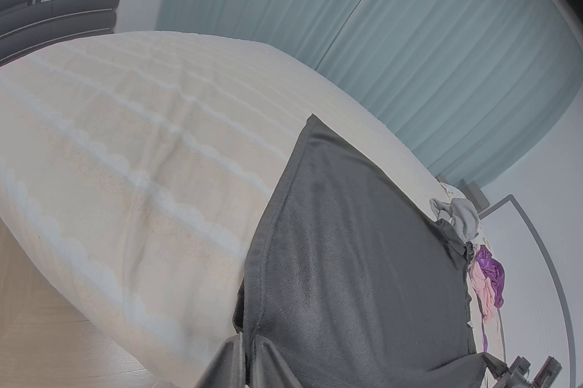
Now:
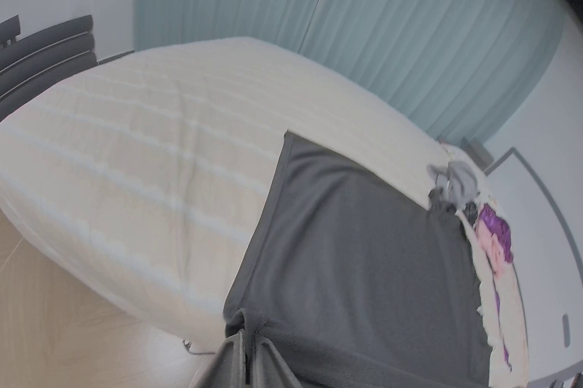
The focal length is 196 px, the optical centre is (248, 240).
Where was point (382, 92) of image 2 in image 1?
[390, 122]
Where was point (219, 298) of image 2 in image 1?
[174, 321]
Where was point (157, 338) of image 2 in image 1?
[114, 342]
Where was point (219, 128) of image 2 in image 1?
[219, 109]
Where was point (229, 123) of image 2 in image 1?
[232, 108]
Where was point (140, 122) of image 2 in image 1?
[130, 87]
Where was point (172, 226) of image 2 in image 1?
[128, 209]
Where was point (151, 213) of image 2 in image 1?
[106, 187]
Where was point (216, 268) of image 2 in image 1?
[177, 279]
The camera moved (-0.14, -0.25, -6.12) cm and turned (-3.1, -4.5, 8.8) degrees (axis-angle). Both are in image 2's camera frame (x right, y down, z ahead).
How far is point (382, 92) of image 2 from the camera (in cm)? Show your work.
Match in image 1: (390, 122)
Lens distortion: too large to triangulate
Depth by eye ≈ 107.1 cm
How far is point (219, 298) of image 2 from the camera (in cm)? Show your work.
Match in image 1: (174, 321)
Lens distortion: too large to triangulate
Depth by eye ≈ 18.1 cm
